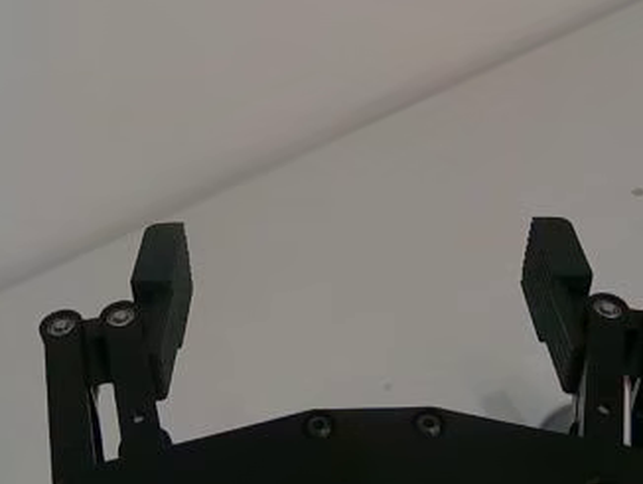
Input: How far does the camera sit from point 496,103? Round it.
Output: Close to 47 cm.
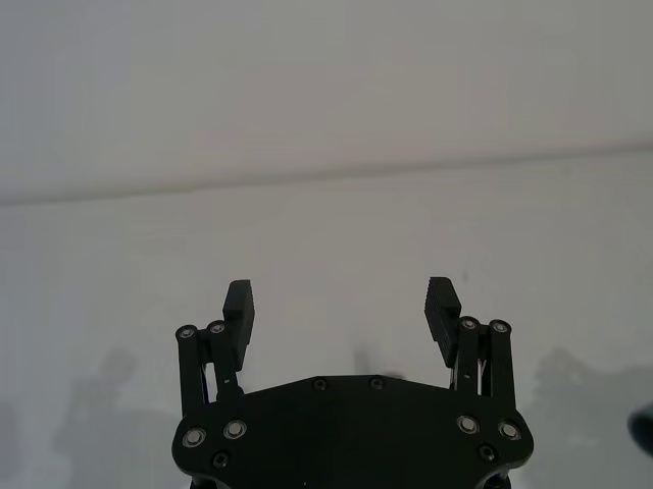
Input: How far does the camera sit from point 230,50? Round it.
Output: Close to 34 cm.
